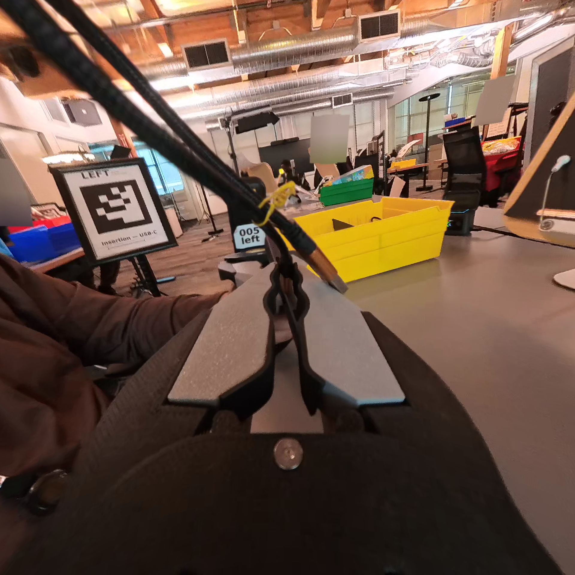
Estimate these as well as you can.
1. Depth reading at the spot at pixel column 449, row 545? Answer in inches. Leave out the unit.
1.5
2. Is the spot at pixel column 431, row 17 or is the spot at pixel column 570, row 156 the farther one from the camera?
spot at pixel column 431, row 17
3. What's the z-distance of the spot at pixel column 400, row 385 from the camera? Answer in inches. Leave out the unit.
2.7
